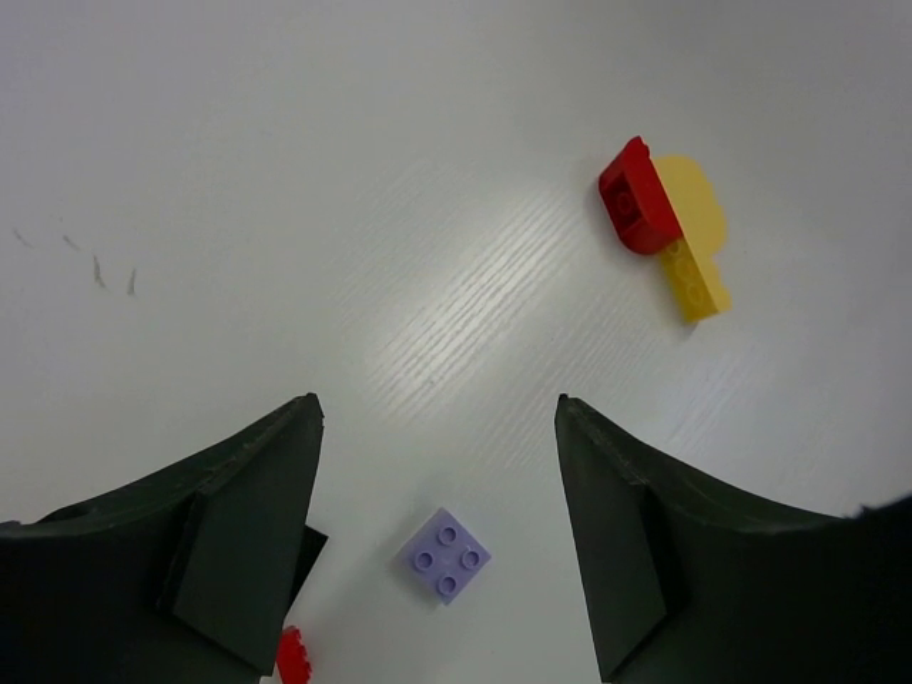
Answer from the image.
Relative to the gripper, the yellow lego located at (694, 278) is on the right.
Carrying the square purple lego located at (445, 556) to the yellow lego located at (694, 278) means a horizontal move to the right in the frame.
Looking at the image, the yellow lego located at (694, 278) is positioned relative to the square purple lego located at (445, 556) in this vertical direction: up.
